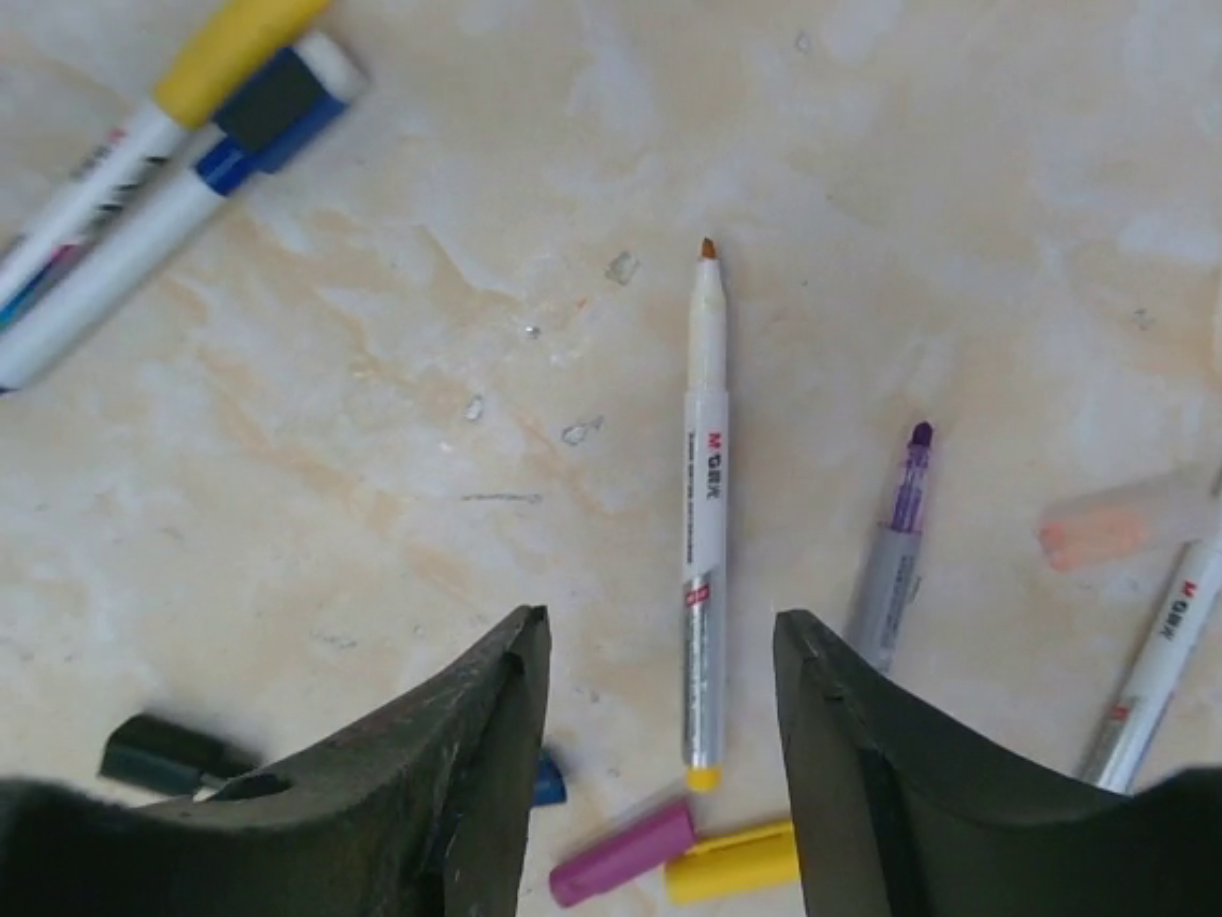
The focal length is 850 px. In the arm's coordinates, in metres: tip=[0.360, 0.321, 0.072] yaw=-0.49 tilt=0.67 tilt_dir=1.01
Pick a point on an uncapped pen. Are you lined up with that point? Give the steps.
Uncapped pen: pixel (703, 537)
Going straight down, the gripper lands at: (657, 535)
Gap right in the picture: about 0.011 m
Gap up in the picture: about 0.001 m
Picture right, in the arm's axes = (cos(yaw), sin(yaw)) = (cos(-0.49), sin(-0.49)) = (0.882, -0.471)
Picture up, in the arm's axes = (-sin(yaw), cos(yaw)) = (0.471, 0.882)
Move = gap right * picture right + gap up * picture up = 0.011 * (0.882, -0.471) + 0.001 * (0.471, 0.882) = (0.010, -0.004) m
Goal = tip + move = (0.360, 0.321) + (0.010, -0.004) = (0.370, 0.317) m
Length of the move = sqrt(0.010^2 + (-0.004)^2) = 0.011 m
Lined up (within 0.02 m)? 0.011 < 0.02, so yes
